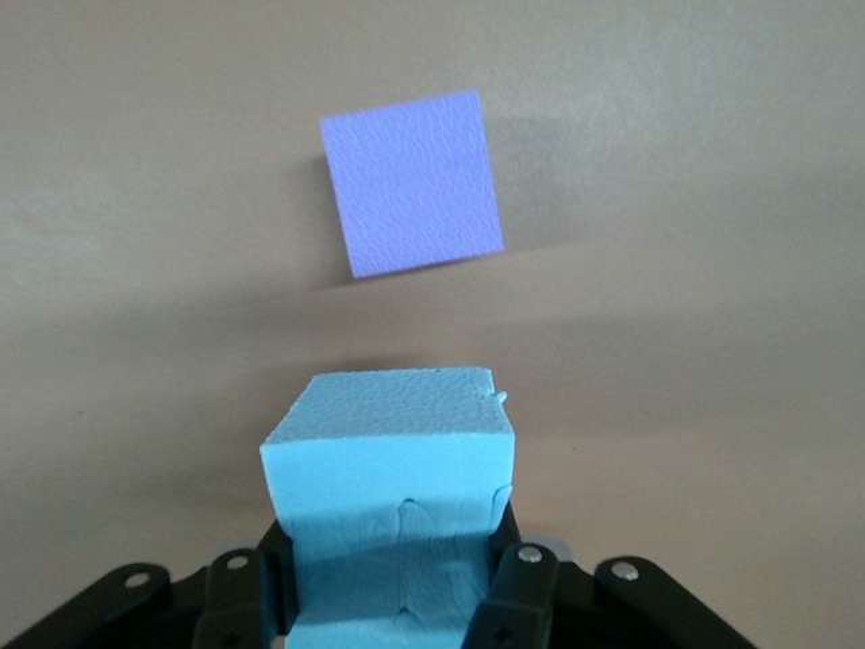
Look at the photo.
To bring the camera into contact with one of the blue block at (388, 465) or the purple block at (410, 162), which needs more travel?
The purple block.
Suppose a radar at the camera lens pinged once. Would the echo off the blue block at (388, 465) arrive after the echo off the purple block at (410, 162)?
No.
